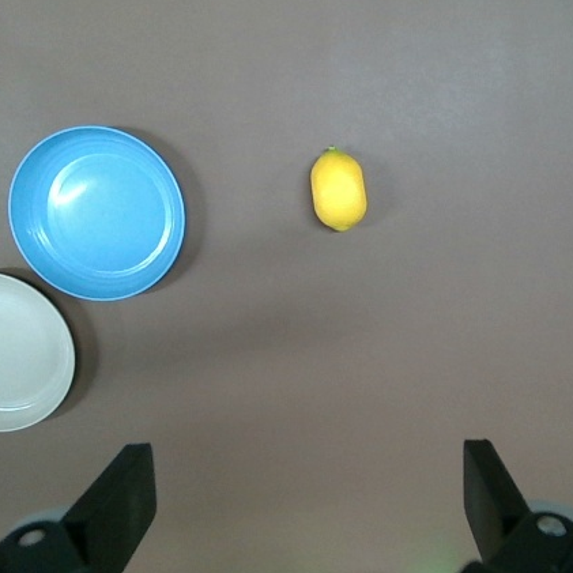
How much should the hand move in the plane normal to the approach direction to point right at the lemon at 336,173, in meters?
0.006 meters right, 0.101 meters up
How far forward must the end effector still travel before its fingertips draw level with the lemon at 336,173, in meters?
about 0.408 meters
